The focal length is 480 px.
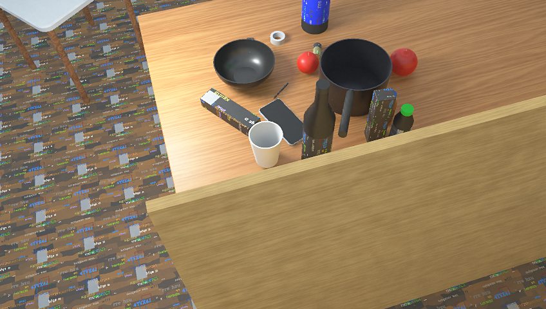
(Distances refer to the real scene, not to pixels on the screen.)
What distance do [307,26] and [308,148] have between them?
1.751ft

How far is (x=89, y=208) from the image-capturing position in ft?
6.27

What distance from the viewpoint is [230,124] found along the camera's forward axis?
136.1 cm

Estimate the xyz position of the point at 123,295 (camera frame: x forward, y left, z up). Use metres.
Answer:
(1.712, 0.531, -0.501)

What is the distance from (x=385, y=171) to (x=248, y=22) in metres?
0.95

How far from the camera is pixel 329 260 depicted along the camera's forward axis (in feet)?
3.61

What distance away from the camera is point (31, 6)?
189.8 centimetres

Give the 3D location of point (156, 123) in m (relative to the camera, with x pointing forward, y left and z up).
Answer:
(2.143, 0.518, 0.139)

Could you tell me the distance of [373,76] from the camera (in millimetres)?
1452

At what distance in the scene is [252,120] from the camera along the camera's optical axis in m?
1.33

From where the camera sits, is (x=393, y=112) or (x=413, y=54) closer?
(x=393, y=112)

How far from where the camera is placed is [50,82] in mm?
2293

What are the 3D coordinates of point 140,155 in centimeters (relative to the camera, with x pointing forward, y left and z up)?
(204.8, 56.4, -0.4)

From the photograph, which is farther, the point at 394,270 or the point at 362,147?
the point at 394,270

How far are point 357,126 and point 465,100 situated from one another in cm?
33.6

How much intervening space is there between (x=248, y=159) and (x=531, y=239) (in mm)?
922

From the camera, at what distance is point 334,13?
162.0 cm

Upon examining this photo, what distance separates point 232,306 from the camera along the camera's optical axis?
1.16 metres

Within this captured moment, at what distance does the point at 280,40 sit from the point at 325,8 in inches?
6.66

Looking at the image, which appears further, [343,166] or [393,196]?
[393,196]

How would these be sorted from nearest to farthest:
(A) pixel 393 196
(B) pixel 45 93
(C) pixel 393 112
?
(A) pixel 393 196, (C) pixel 393 112, (B) pixel 45 93

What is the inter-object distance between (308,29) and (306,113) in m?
0.53

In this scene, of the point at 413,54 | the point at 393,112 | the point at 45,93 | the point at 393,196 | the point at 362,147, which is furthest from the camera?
the point at 45,93
